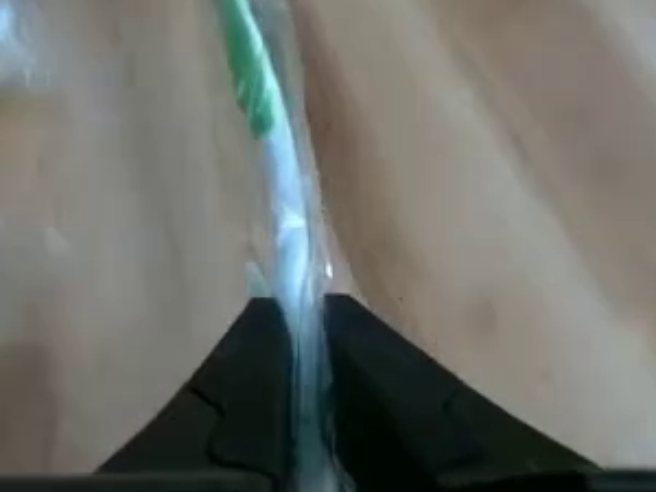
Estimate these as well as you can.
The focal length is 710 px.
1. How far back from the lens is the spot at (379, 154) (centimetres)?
about 15.5cm
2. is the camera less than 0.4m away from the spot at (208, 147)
yes
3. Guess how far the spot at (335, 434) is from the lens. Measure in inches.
about 3.5in
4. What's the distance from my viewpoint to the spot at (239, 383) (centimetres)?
about 7.5cm
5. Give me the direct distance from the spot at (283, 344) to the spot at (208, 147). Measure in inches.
about 3.0in
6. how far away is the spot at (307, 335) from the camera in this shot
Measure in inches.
about 3.9in
